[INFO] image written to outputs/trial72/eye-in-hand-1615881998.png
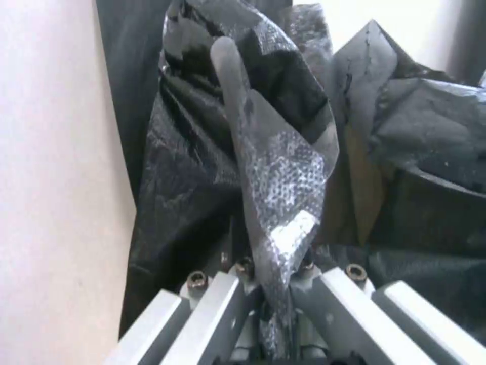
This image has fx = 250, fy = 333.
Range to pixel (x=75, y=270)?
It's about 15.6 inches away.
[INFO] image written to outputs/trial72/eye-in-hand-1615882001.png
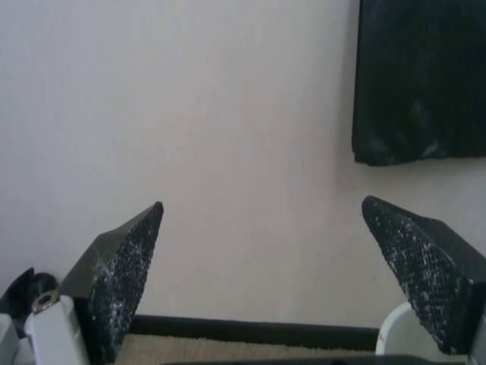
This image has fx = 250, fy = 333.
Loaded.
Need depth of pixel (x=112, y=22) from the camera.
It's about 18.0 inches away.
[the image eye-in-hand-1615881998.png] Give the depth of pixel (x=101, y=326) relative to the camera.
It's 17.9 inches away.
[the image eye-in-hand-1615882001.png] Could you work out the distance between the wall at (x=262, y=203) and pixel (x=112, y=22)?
They're about 15.8 inches apart.
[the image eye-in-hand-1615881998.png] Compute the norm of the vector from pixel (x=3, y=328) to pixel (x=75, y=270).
Best guess: 4.5 inches.
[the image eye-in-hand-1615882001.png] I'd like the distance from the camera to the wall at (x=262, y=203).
Estimated at 21.9 inches.
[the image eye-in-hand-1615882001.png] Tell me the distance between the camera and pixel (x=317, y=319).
Looks like 25.7 inches.
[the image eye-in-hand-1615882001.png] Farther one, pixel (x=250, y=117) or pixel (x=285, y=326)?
My answer is pixel (x=285, y=326).
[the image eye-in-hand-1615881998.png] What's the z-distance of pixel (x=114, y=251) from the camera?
Pixel (x=114, y=251) sits about 16.5 inches away.
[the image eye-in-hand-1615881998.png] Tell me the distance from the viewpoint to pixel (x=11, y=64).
It's roughly 10.9 inches from the lens.
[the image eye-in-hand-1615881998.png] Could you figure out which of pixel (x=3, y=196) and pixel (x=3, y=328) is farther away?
My answer is pixel (x=3, y=328).
